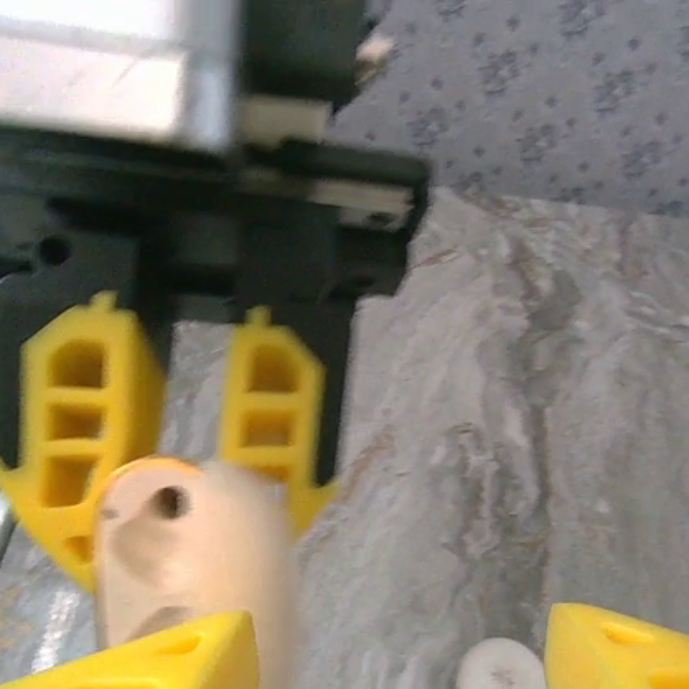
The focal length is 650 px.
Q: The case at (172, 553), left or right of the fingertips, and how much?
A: Around 4cm to the left.
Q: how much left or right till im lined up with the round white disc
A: About 5cm to the right.
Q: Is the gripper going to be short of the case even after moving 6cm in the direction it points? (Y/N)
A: N
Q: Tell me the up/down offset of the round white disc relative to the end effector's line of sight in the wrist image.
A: Jog 21cm down.
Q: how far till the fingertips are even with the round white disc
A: I'd say 16cm.
